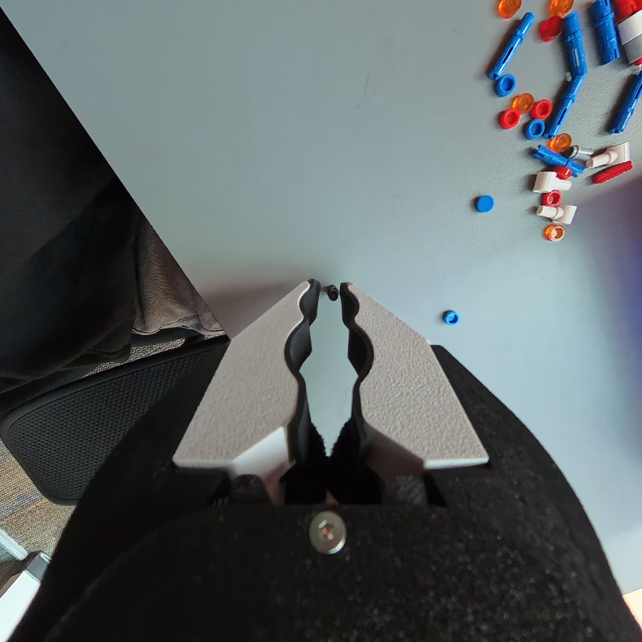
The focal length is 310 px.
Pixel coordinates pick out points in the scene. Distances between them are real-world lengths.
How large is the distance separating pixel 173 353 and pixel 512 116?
237 millimetres

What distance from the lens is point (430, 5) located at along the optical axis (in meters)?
0.127

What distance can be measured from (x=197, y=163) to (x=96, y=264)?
0.162 m

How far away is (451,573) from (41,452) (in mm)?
323

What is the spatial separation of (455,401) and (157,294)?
0.312 metres

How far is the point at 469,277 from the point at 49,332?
30.6cm

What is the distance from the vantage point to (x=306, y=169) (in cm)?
14.7

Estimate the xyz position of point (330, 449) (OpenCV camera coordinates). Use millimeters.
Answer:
(6, 79, 191)

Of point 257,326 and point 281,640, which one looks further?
point 257,326

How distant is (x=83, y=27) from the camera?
0.133 m

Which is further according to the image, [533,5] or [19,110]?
[19,110]

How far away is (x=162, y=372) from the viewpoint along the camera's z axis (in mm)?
222

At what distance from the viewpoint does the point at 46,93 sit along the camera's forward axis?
0.175 m

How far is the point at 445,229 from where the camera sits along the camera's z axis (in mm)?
153

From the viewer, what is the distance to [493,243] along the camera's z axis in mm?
154

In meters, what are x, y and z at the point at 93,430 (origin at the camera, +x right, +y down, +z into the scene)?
(-0.171, 0.082, 0.241)

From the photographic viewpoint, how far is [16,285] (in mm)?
219

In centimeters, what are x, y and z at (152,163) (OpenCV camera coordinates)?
(-7.8, -7.3, 14.8)

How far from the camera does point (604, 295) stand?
159mm

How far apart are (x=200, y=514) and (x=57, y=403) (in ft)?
0.824

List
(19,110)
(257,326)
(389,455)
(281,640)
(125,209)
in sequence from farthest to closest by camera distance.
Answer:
(125,209) > (19,110) > (257,326) > (389,455) > (281,640)

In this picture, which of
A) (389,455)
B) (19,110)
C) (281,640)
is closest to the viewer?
(281,640)

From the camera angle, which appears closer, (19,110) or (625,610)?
(625,610)
